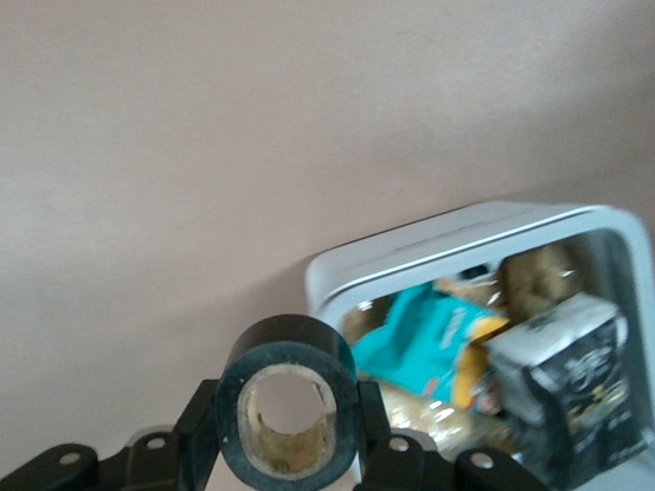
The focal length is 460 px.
the depth at the open bin located at (409,247)? Report lengths in millimetres.
Answer: approx. 222 mm
From where this photo was taken, how far away is the packet located at (569,394)? Report lengths in millimetres.
Answer: approx. 190 mm
please estimate depth for the point at (546,363)
Report lengths in millimetres.
Answer: approx. 186 mm
Which of the two, the point at (618,143) or the point at (405,335), is further from the camera?
Answer: the point at (618,143)
what is distance of the point at (209,97) to the camera
Report lengths in millimetres.
Answer: approx. 279 mm
Estimate depth: the point at (422,126). Report lengths in millimetres.
Answer: approx. 295 mm
What's the camera's distance to the point at (184,314)? Report lengths in millimetres.
Answer: approx. 296 mm
For this image, determine the depth of the point at (339,1). Report lengths in millimetres.
Answer: approx. 279 mm
